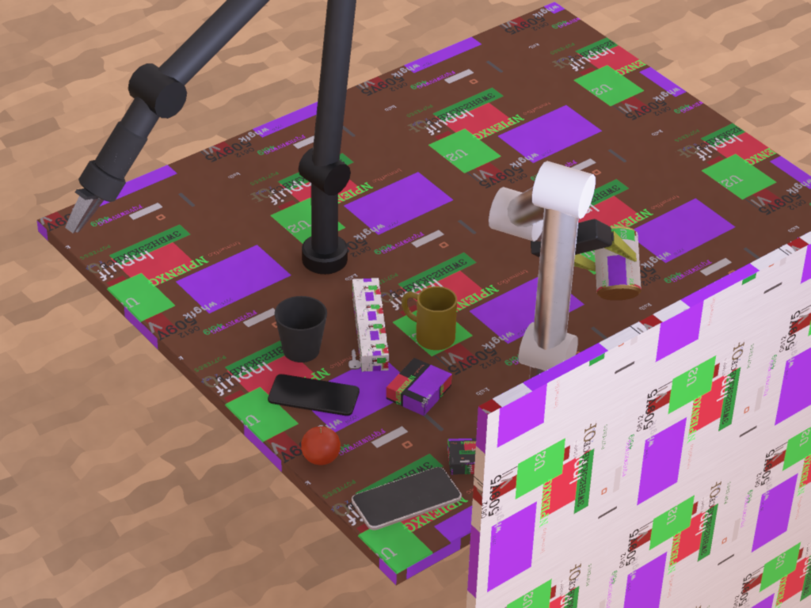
Find the distance between the box seen at 462,455 and the camera. (Unit: feet)
11.3 feet

i need the depth for the mug seen at 433,317
(Unit: feet)
11.9 feet

How far back from the lens is the cup seen at 301,327? (Unit: feet)
12.0 feet

What's the range from the camera to pixel 380,499? (Unit: feet)
11.1 feet

is the phone seen at 405,498 nearer to camera compared to pixel 683,134
yes

Okay, pixel 149,75 versus pixel 1,142: which one's closer to the camera?
pixel 149,75

How far is pixel 587,260 from where the picture was taken? (Unit: feet)
12.0 feet

